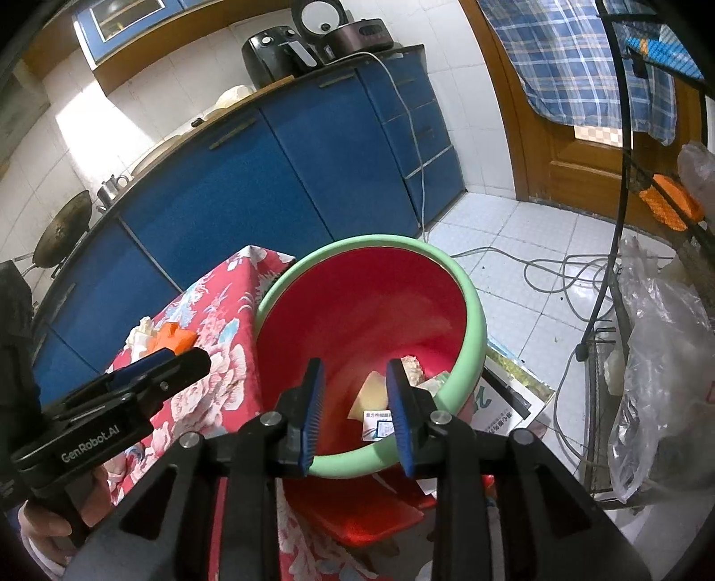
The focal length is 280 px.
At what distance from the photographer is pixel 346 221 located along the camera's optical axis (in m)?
0.904

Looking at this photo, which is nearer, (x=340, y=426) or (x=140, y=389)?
(x=140, y=389)

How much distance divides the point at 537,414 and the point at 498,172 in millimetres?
1114

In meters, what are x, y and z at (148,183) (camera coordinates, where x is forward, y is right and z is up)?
(0.490, -0.510, 0.277)

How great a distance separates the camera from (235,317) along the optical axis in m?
0.276

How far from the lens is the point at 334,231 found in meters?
0.887

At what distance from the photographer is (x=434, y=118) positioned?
0.977 m

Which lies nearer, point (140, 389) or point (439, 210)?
point (140, 389)

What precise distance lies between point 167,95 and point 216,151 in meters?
0.651

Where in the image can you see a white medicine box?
(378, 425)

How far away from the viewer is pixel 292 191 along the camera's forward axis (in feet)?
2.451

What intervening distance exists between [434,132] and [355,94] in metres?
0.438

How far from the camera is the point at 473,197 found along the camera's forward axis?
47.67 inches

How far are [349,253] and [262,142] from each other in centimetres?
54.7

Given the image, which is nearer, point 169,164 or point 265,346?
point 265,346

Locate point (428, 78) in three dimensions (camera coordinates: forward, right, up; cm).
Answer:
(88.0, 31.4, 94.2)

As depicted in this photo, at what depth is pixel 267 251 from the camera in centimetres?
43.9

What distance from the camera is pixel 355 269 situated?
0.331 m
